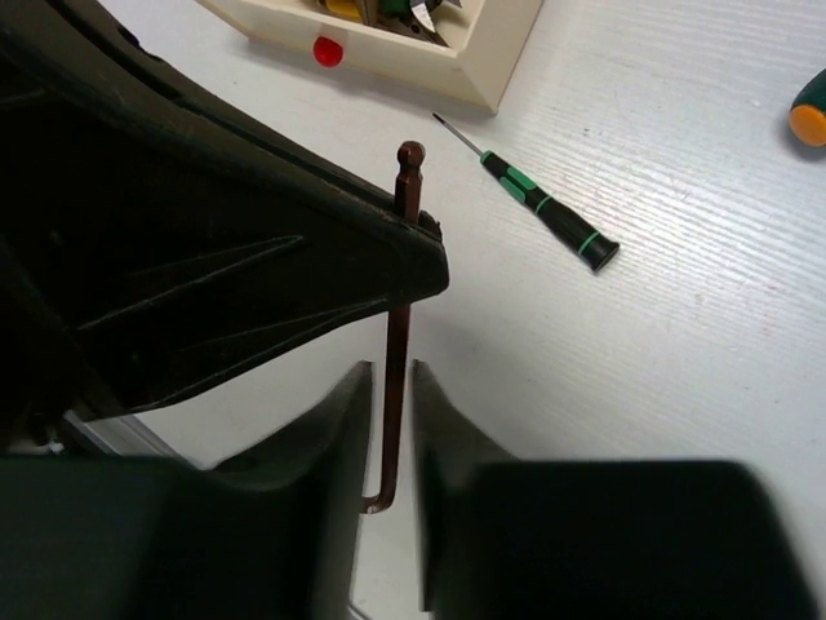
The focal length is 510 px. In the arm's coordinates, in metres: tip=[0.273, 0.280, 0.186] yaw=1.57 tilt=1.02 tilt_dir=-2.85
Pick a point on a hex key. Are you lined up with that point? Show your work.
Hex key: at (396, 339)
Spot straight below the gripper: (392, 373)
Error right in the image ≈ 0.006 m
Error up in the image ≈ 0.010 m
Image right, in the arm's axes = (cos(yaw), sin(yaw)) = (cos(1.57), sin(1.57)) = (0.001, 1.000)
Image up, in the arm's axes = (-sin(yaw), cos(yaw)) = (-1.000, 0.001)
Move = error right × image right + error up × image up = 0.006 × (0.001, 1.000) + 0.010 × (-1.000, 0.001) = (-0.010, 0.006) m
Goal = tip + move = (0.273, 0.280) + (-0.010, 0.006) = (0.263, 0.286) m
Distance to move = √((-0.010)² + 0.006²) = 0.012 m
Lined up (within 0.02 m)? 0.012 < 0.02, so yes
